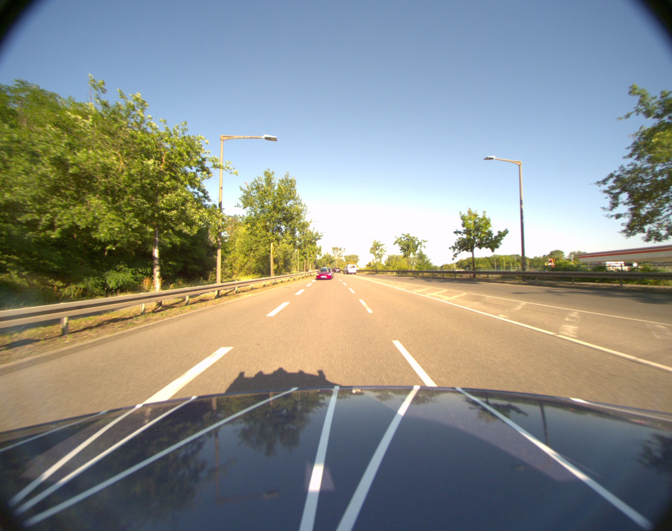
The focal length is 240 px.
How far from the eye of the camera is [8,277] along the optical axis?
9217 millimetres

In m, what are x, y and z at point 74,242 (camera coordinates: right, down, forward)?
(-13.88, -1.38, 12.48)

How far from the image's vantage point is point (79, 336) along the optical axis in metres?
5.75

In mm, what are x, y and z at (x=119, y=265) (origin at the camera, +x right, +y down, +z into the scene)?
(-12382, -167, 13402)

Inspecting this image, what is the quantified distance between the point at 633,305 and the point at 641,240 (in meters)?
6.63

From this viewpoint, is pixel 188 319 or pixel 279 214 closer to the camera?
pixel 188 319

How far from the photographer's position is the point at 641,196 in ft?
36.0

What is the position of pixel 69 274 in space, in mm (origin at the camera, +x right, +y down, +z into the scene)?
(-12342, 297, 10870)

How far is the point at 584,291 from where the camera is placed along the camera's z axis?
12.1 metres

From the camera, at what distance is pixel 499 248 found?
19.5m

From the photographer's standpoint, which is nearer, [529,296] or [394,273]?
[529,296]

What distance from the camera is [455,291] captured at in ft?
45.1

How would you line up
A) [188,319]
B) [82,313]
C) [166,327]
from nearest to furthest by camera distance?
[82,313] → [166,327] → [188,319]

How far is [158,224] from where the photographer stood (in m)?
8.47

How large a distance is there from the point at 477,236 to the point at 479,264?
6.53 metres

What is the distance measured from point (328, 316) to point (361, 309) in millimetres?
1580

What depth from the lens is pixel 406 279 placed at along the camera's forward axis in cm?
2626

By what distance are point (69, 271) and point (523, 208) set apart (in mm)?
26113

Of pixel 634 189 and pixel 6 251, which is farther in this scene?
pixel 634 189

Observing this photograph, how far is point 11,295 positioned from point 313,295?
38.9 ft

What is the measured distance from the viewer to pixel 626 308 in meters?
7.70

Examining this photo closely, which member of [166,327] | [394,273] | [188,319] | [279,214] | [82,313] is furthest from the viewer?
[394,273]

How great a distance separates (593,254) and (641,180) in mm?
15890
